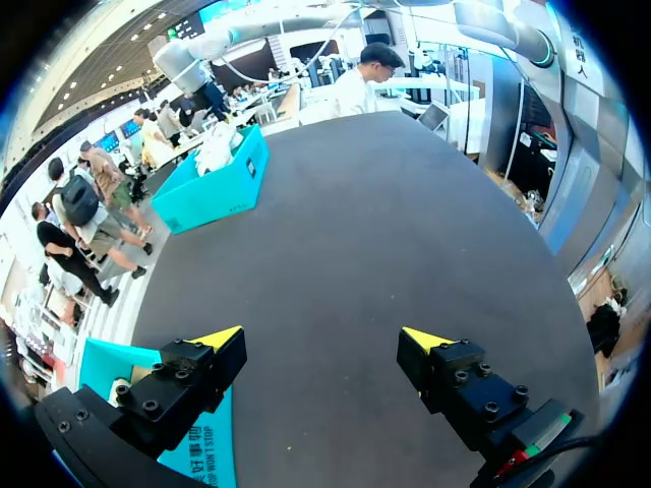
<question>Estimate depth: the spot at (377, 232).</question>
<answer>15.4 in or so.</answer>
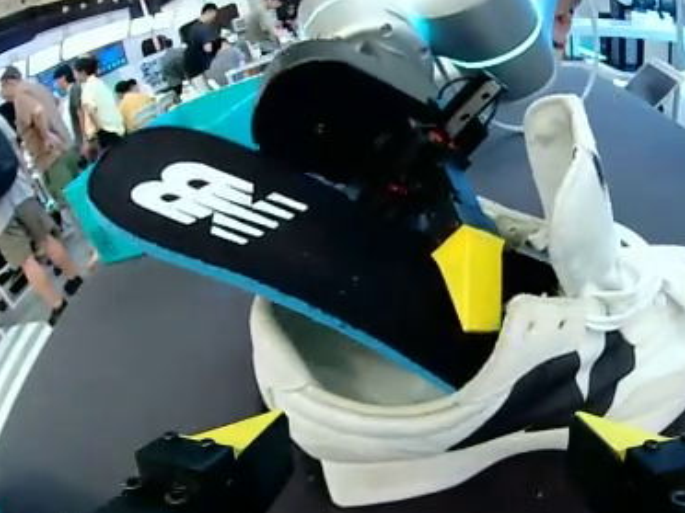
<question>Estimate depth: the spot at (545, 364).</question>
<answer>5.2 in or so.</answer>
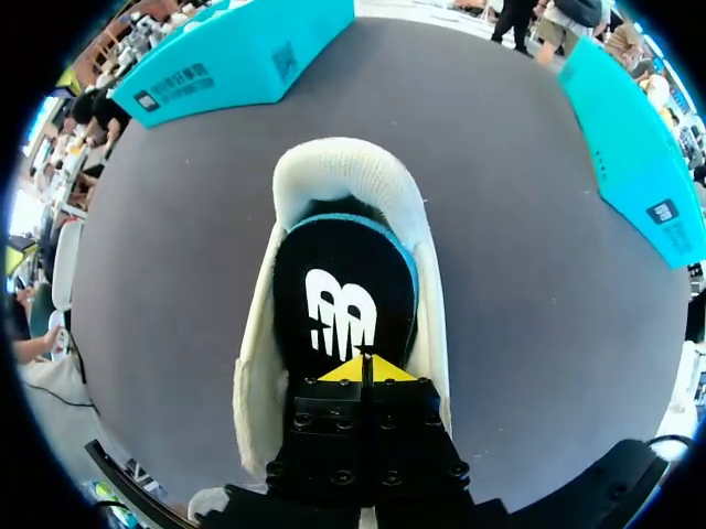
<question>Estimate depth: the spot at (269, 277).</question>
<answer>3.4 in or so.</answer>
